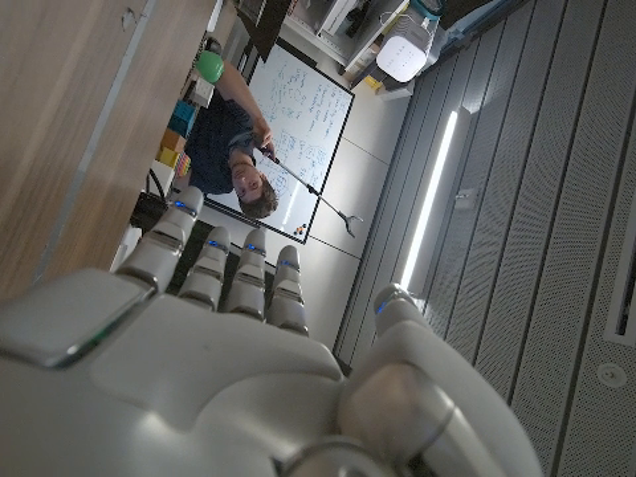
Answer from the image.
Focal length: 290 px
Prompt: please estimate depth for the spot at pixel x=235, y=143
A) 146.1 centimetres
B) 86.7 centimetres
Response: A

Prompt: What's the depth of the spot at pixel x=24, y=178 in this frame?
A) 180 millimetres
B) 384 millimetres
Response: A

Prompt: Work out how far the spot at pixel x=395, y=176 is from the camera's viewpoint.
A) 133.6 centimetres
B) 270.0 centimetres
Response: B

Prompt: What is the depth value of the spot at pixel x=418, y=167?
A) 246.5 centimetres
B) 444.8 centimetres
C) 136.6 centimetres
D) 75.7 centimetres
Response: A

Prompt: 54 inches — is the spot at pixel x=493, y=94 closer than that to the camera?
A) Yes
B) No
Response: B

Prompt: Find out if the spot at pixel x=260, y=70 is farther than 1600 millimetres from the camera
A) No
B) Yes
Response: B

